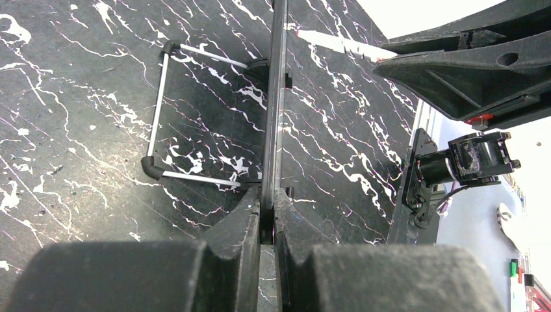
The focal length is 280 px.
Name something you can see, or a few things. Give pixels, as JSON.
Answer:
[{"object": "thin wire stand", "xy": [158, 110]}]

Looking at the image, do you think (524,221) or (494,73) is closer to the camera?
(494,73)

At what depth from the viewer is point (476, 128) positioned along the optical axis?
21.3 centimetres

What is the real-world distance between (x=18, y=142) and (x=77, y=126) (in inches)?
1.68

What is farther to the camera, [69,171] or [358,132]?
[358,132]

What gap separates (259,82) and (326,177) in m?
0.165

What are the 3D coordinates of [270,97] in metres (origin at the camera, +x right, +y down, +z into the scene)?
(0.000, -0.029, 0.131)

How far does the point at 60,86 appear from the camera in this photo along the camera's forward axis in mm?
249

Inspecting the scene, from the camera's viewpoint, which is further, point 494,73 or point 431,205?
point 431,205

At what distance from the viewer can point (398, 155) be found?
0.533 m

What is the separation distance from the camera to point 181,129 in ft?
0.995

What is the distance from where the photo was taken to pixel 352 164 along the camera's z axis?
1.472 ft

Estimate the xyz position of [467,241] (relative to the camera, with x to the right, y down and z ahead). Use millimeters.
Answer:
(428, 179, 602)

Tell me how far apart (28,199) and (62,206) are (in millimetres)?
23

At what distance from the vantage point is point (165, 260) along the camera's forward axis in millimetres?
32

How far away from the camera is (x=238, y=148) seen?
1.108 ft

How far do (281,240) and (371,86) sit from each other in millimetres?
527

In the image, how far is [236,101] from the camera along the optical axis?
0.354 m
